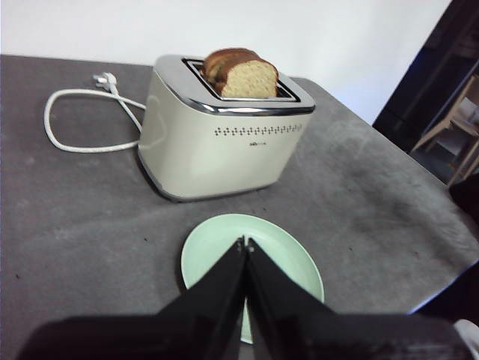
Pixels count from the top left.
[request] In the photo, does the toaster located at (208, 145) appear to the left of the hand?
a: Yes
b: No
[reply] a
[request] In the photo, does the plate located at (212, 238) appear to the left of the hand?
a: No
b: Yes
[reply] b
[request] Is the gripper lined up with the bread located at (245, 76) to within 2 inches?
a: Yes
b: No
[reply] a
[request] how far forward must the claw go to be level with the bread located at (245, 76)
a: 22.6 inches
b: 15.0 inches
[reply] b
[request] What forward advance puts the fingertips level with the plate located at (212, 238)?
a: 12.5 inches
b: 7.1 inches
[reply] a
